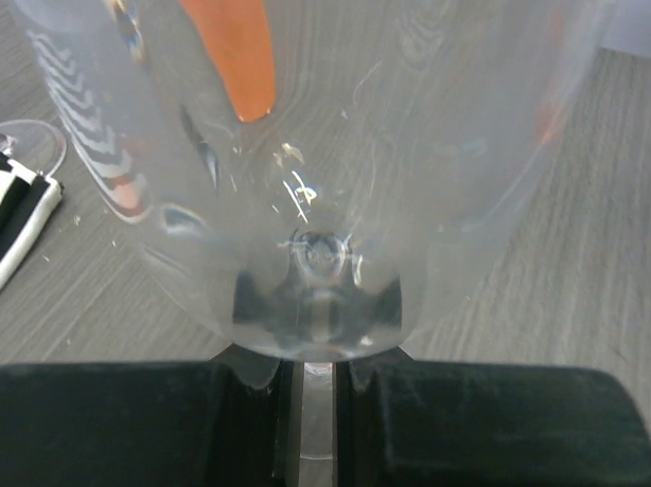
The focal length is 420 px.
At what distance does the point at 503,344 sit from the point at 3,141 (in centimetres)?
29.5

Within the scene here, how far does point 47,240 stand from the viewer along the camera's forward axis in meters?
0.217

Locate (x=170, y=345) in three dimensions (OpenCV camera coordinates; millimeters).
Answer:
(-70, 46, 185)

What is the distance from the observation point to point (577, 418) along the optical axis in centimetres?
3.2

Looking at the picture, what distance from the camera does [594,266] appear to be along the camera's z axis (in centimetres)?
20.4

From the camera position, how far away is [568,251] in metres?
0.209

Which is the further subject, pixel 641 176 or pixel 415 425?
pixel 641 176

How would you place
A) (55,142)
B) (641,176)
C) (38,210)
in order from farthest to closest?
(55,142) > (641,176) > (38,210)

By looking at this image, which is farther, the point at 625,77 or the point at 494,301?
the point at 625,77

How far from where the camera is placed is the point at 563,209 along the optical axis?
22.4 cm

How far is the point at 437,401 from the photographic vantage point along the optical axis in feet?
0.109

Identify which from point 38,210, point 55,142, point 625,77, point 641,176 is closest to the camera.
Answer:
point 38,210

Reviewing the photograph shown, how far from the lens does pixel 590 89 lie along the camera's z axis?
0.278 metres

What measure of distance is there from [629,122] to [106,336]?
322mm

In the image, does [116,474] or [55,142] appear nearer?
[116,474]

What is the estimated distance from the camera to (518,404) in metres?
0.033

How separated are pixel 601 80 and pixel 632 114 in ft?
0.117

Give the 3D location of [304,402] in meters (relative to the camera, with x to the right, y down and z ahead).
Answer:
(-0.009, 0.066, 0.171)

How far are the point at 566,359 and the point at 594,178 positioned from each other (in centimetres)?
11.5

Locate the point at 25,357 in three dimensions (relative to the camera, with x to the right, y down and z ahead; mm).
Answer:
(-134, 51, 182)

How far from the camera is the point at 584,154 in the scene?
0.246 m

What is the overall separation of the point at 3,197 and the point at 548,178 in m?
0.289

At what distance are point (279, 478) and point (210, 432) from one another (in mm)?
47
